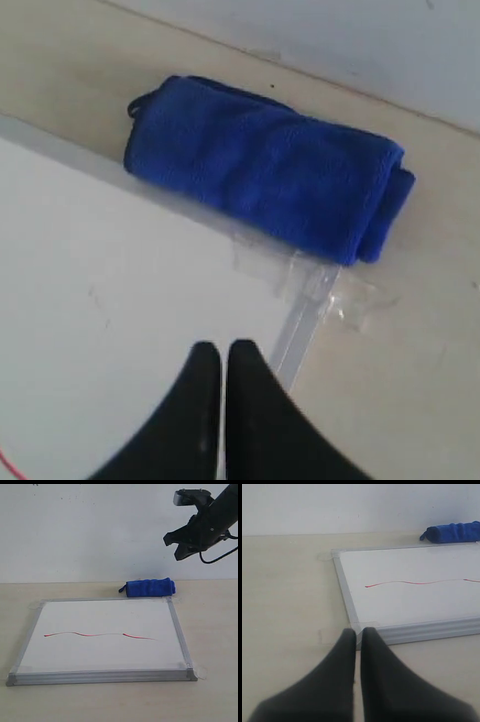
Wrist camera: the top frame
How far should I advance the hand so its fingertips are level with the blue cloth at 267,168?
About 17.7 centimeters
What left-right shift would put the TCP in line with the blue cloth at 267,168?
Right 2.4 centimeters
